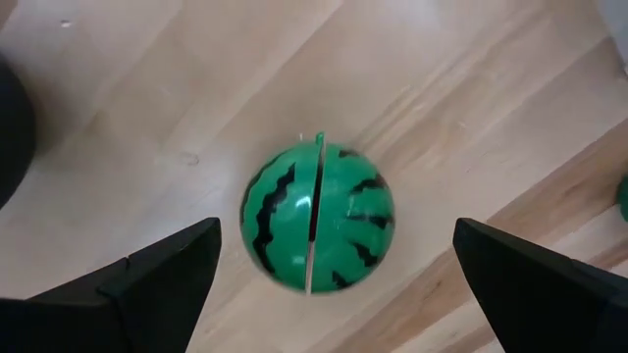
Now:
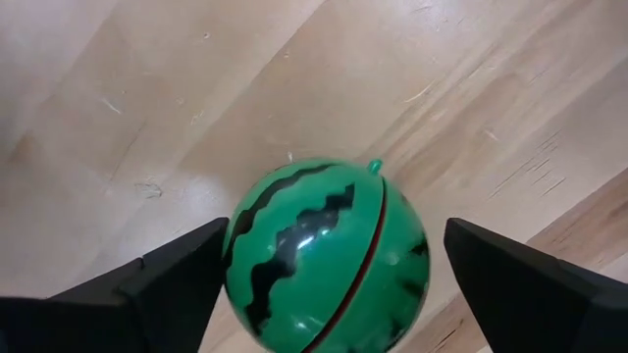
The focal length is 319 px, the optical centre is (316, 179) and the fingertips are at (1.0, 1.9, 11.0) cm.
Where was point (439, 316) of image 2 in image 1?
[419, 278]
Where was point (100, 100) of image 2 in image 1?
[157, 86]
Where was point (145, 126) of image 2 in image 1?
[190, 108]
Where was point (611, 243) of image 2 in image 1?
[563, 221]
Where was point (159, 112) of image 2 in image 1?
[201, 96]
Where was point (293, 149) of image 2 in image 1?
[303, 130]
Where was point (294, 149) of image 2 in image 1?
[304, 130]
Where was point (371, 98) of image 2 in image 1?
[365, 91]
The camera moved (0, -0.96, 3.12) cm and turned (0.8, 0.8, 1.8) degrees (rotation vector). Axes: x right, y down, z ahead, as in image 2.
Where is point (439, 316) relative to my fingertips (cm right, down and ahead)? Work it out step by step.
Same point in image 1: (419, 278)
Lens distortion: small
Corrected for the turn = (419, 278) rotated by (-0.8, -0.8, -1.8) degrees = (418, 279)
Disparity in y = 279 - 316 = -37 px
Pixels from centre = 279 - 179 = 100 px
Depth = (focal length × move down - pixels from centre × move ahead) / disparity = (319 × (-0.96) - 100 × 3.12) / (-37) = (-306.24 - 312) / (-37) = -618.24 / (-37) = 16.7 cm
Right of the camera = (x - centre x) × depth / focal length = (439 - 316) × 16.7 / 319 = 6.4 cm
Down from the camera = (y - centre y) × depth / focal length = (316 - 179) × 16.7 / 319 = 7.2 cm
Offset = (right, down, depth) - fingertips = (6.4, 7.2, 16.7) - (1.0, 1.9, 11.0) = (5.4, 5.3, 5.7) cm
Is that point where the fingertips would close? no
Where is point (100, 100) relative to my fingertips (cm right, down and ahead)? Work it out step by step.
Same point in image 1: (157, 86)
Lens distortion: small
Corrected for the turn = (157, 86) rotated by (-0.8, -0.8, -1.8) degrees = (149, 95)
Disparity in x = 149 - 100 = 49 px
Pixels from centre = 149 - 316 = -167 px
Depth = (focal length × move right - pixels from centre × move ahead) / disparity = (319 × 0 - (-167) × 3.12) / 49 = (0 - (-521.04)) / 49 = 521.04 / 49 = 10.6 cm
Right of the camera = (x - centre x) × depth / focal length = (100 - 316) × 10.6 / 319 = -7.2 cm
Down from the camera = (y - centre y) × depth / focal length = (100 - 179) × 10.6 / 319 = -2.6 cm
Offset = (right, down, depth) - fingertips = (-7.2, -2.6, 10.6) - (1.0, 1.9, 11.0) = (-8.2, -4.5, -0.4) cm
Is that point where the fingertips would close? no
